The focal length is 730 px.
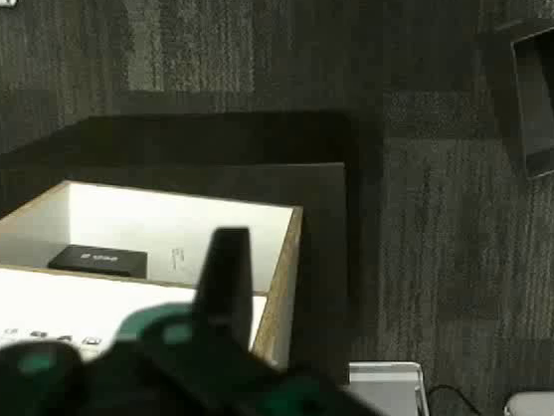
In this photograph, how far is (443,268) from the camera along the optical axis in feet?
3.81

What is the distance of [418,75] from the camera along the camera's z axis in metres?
1.05

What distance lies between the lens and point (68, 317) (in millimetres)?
574

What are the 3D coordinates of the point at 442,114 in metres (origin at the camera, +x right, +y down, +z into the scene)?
(0.246, -0.138, 1.073)

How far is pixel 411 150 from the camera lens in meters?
1.10

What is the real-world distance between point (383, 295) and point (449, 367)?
0.18 m

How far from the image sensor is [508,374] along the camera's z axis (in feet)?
3.97

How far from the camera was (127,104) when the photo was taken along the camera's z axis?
1081 mm

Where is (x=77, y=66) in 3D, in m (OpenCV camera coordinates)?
(-0.282, -0.201, 1.071)

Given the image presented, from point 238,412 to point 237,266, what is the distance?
4.9 centimetres

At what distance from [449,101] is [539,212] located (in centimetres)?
23.5

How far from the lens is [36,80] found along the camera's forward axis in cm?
108.1

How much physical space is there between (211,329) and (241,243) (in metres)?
0.03

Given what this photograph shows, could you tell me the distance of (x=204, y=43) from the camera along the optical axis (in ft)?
3.45

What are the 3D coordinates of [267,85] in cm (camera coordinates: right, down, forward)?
(-1.3, -17.8, 106.6)

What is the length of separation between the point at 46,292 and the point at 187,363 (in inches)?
19.46

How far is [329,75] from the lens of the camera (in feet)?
3.47

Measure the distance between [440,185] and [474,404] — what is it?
1.325ft
